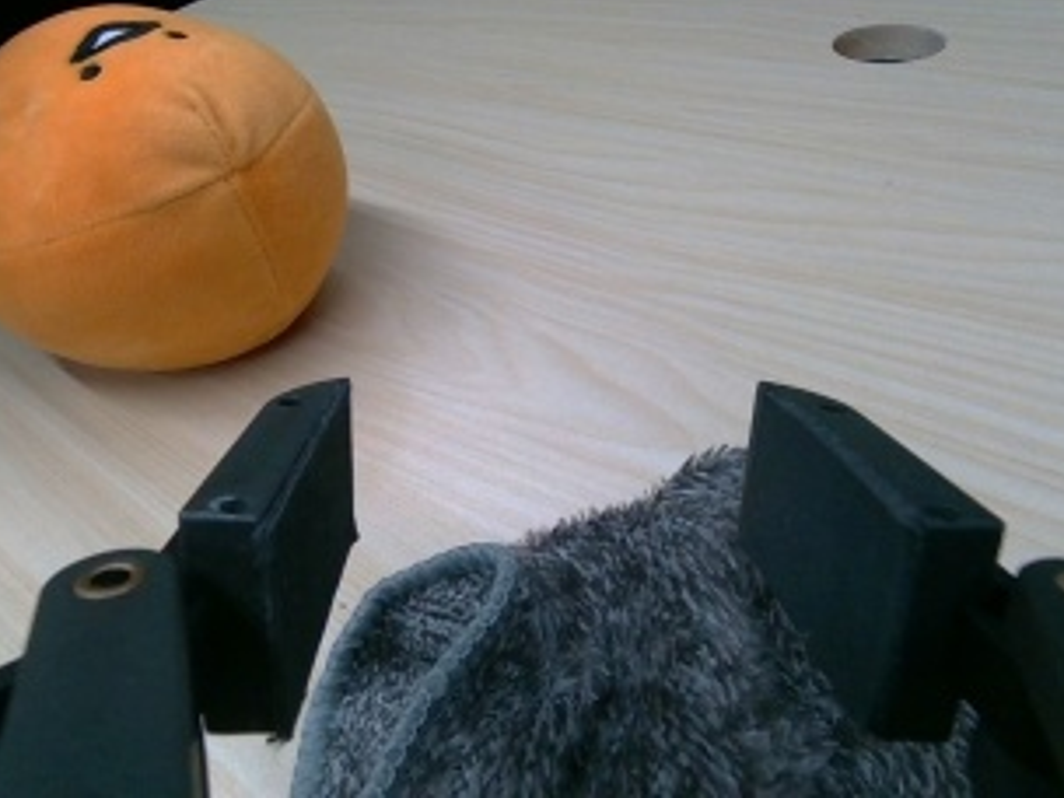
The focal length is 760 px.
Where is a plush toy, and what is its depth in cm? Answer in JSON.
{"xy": [138, 183], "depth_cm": 20.5}
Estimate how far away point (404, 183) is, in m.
0.343
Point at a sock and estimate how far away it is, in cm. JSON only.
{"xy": [610, 677], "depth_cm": 13.1}
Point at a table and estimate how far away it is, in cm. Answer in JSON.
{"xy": [712, 222], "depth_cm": 28.0}
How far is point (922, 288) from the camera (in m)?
0.235
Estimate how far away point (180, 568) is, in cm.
6.8
